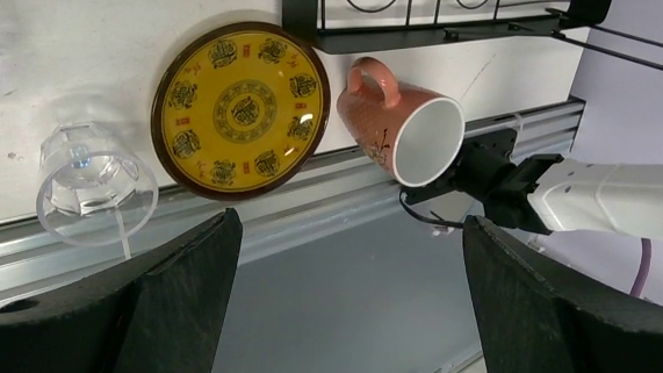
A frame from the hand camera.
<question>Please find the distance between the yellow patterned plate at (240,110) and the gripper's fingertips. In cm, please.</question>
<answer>Roughly 25.2cm</answer>
